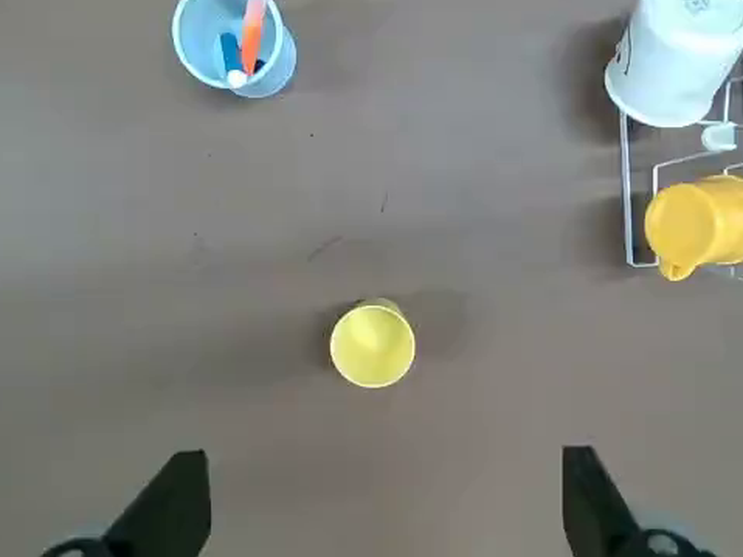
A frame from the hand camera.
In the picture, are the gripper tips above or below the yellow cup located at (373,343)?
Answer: below
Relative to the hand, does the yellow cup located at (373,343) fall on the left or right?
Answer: left
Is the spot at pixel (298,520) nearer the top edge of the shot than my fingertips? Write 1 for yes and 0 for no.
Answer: 0
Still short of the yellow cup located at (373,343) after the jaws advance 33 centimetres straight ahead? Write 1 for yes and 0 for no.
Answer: 1
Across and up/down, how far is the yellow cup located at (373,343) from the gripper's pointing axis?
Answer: left: 4.3 centimetres and down: 9.9 centimetres
